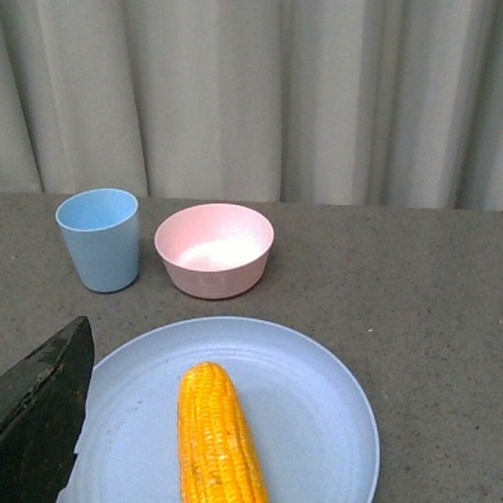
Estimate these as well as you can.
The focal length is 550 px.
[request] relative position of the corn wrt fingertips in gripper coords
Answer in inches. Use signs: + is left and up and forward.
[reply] (1.3, -9.1, 4.9)
